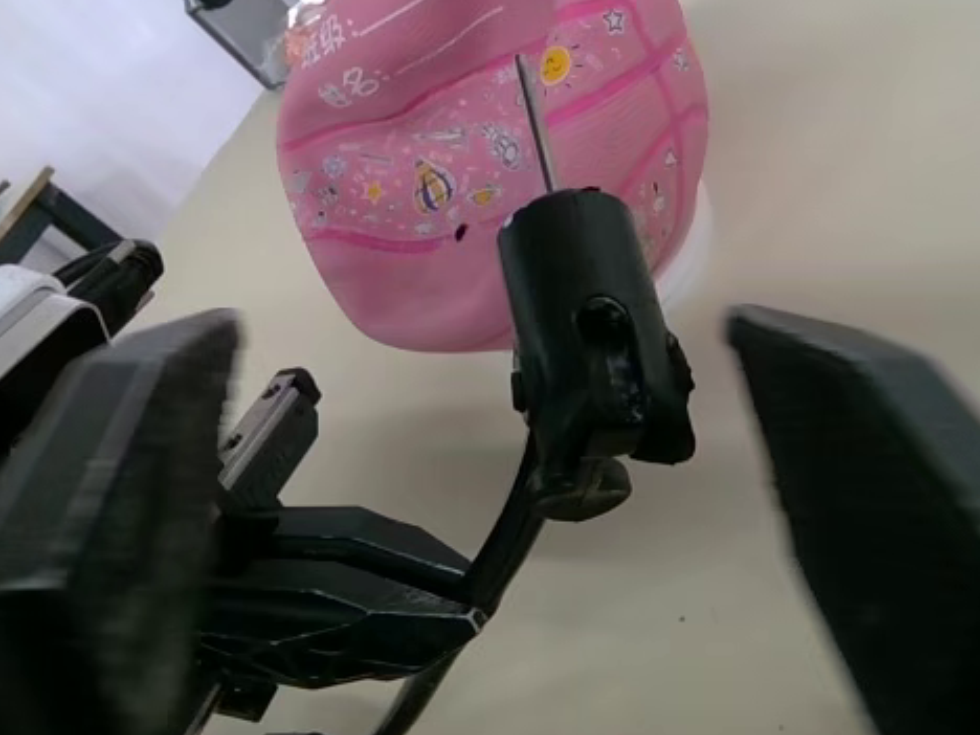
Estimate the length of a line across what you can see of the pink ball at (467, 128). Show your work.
True span ≈ 16.2 cm
Edges: (294, 211), (684, 25)
Span in the image = √((684 − 294)² + (211 − 25)²) = 432 px
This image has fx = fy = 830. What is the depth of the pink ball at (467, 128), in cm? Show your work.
Depth = focal length × true span ÷ span in the image = 830 × 16.2 ÷ 432 = 31.1 cm
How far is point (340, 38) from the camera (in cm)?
31.4
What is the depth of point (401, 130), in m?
0.328
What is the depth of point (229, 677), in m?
0.175
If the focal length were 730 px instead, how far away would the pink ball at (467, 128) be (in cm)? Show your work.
Depth = focal length × true span ÷ span in the image = 730 × 16.2 ÷ 432 = 27.4 cm
